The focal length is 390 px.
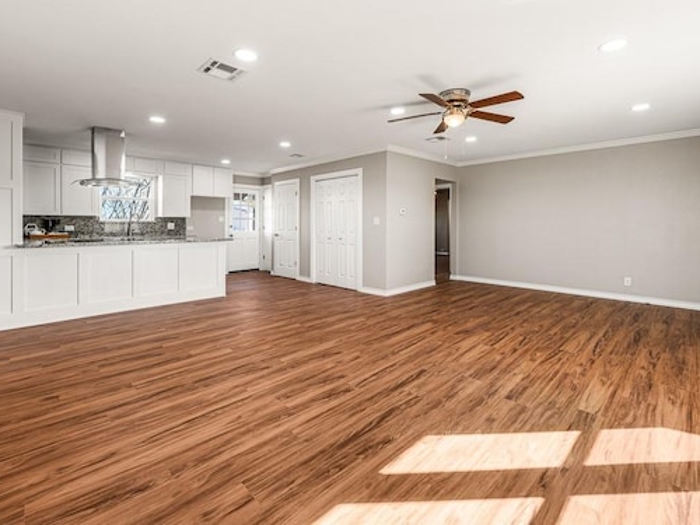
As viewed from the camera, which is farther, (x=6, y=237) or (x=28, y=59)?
(x=6, y=237)

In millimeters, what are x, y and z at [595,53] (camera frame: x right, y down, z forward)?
(1854, -1575, 2952)

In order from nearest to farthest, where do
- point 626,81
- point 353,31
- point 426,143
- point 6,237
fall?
point 353,31, point 626,81, point 6,237, point 426,143

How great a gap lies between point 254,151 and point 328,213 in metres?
1.72

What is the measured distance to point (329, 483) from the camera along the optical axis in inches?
67.6

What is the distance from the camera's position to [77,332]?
4.10m

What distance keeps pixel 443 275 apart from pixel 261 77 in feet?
20.5

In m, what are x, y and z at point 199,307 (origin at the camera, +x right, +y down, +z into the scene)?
(-2.11, 0.63, 5.39)

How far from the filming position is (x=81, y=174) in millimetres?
6278

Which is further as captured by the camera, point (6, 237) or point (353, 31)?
point (6, 237)

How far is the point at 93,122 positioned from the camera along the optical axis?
187 inches

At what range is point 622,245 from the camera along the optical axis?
19.3 ft

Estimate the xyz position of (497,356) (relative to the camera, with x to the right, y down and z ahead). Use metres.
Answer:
(1.30, 0.83, 3.42)

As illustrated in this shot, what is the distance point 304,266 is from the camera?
7912 millimetres

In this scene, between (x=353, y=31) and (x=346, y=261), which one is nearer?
(x=353, y=31)

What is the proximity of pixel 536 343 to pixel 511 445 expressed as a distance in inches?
79.2

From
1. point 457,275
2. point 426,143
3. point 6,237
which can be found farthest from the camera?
point 457,275

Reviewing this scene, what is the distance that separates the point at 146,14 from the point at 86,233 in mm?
5593

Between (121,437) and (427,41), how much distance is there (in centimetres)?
317

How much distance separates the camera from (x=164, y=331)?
13.7ft

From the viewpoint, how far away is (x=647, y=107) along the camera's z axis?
4245 mm

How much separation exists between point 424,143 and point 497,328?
10.4ft

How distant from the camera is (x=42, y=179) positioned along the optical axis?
5909 mm
